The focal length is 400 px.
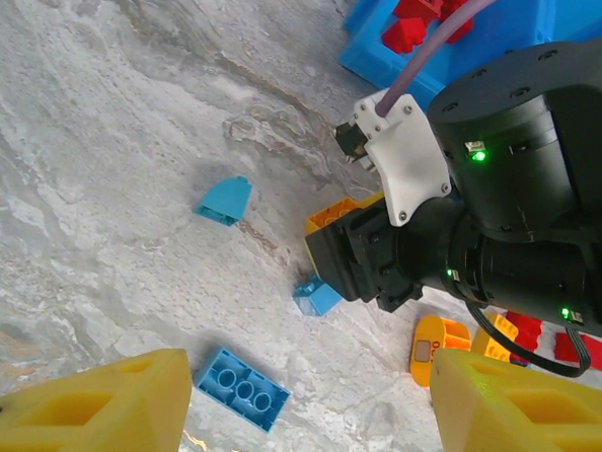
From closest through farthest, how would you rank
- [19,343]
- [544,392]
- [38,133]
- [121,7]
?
[544,392], [19,343], [38,133], [121,7]

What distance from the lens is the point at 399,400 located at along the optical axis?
1.176 ft

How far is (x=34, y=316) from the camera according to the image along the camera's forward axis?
25.6 centimetres

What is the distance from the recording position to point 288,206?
343mm

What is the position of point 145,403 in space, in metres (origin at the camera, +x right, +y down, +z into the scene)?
(-0.028, 0.032, 0.071)

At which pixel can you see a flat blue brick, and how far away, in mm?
(241, 387), 285 mm

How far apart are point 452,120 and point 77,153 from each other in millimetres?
254

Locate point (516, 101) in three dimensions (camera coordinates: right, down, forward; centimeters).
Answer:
(7.2, -4.2, 13.1)

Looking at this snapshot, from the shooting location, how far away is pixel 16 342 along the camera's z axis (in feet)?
0.819

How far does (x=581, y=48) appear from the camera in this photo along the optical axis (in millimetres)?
133

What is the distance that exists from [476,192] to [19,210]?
276 mm

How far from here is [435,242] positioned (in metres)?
0.220

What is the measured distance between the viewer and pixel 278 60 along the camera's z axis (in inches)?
14.24

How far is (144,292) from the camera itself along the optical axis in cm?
28.5

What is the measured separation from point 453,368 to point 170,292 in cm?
24.8

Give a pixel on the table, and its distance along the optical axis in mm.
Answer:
(98,109), 291 mm

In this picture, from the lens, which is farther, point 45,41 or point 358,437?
point 358,437

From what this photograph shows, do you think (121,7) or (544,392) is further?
(121,7)

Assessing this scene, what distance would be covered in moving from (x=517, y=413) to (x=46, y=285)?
0.930 feet
